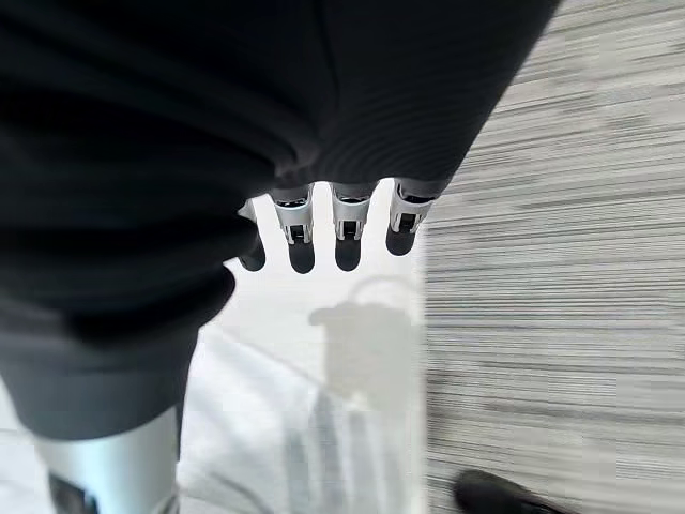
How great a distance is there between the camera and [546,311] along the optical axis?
553 mm

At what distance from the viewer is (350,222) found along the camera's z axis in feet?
0.497

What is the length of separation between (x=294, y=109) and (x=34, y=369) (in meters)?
0.060

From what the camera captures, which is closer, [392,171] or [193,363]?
[392,171]

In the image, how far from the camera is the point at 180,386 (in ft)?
0.252

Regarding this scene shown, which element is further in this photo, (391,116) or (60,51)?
(391,116)

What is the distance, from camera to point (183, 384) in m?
0.080

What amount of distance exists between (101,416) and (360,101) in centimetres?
7.4

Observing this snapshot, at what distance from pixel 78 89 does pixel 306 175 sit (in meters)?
0.058

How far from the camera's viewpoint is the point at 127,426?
66 millimetres

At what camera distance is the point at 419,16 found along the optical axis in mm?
47

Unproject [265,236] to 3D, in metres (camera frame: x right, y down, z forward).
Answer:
(-0.058, -0.036, 0.327)

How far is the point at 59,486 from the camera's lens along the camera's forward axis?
0.224 ft

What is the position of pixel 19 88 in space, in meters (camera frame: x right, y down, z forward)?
(-0.034, -0.021, 0.037)

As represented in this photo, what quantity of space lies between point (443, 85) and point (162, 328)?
0.220 ft

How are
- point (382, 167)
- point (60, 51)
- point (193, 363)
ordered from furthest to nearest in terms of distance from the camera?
point (193, 363) → point (382, 167) → point (60, 51)

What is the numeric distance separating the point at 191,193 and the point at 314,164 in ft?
0.131

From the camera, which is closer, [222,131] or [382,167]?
[222,131]

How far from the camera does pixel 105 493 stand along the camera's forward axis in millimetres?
70

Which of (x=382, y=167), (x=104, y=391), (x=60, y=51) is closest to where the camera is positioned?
(x=60, y=51)

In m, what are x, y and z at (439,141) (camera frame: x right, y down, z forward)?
(0.026, -0.031, 0.079)

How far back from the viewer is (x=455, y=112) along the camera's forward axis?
0.070 metres

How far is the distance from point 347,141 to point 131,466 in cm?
8.3
